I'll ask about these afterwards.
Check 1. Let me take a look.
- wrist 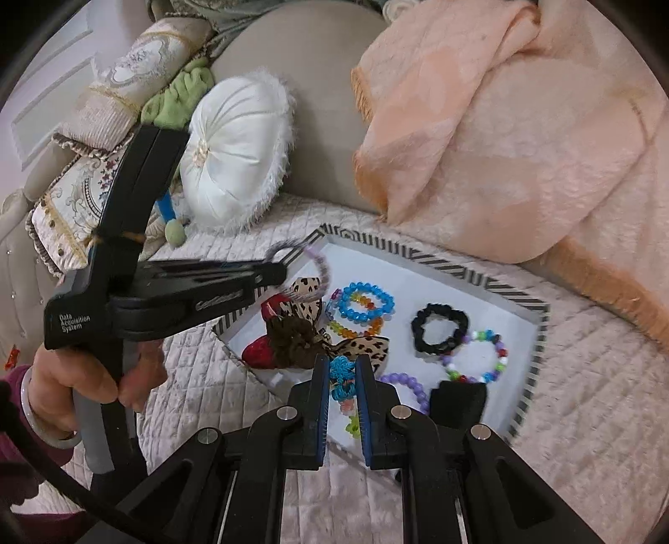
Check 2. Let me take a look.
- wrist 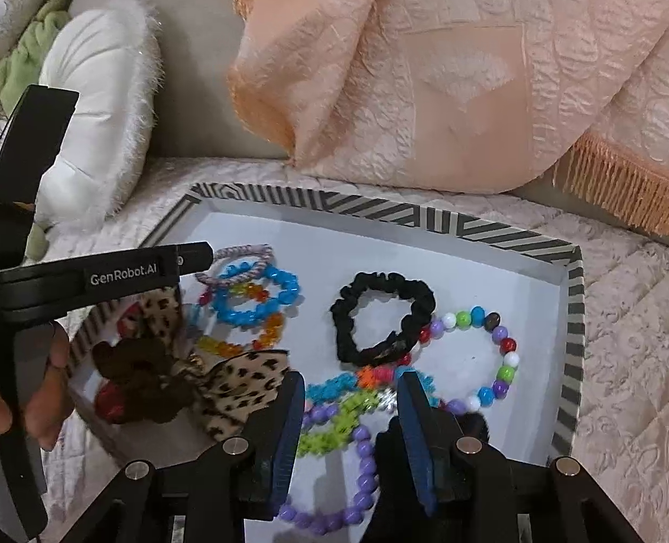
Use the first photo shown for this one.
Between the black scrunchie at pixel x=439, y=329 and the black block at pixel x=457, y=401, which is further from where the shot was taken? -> the black scrunchie
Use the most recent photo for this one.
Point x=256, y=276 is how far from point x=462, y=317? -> 14.3 centimeters
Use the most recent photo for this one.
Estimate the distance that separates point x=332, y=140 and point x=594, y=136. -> 22.9 centimeters
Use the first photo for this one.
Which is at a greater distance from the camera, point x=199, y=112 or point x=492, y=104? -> point x=199, y=112
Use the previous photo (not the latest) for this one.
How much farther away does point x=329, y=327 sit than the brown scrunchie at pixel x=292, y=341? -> 5.2 centimeters
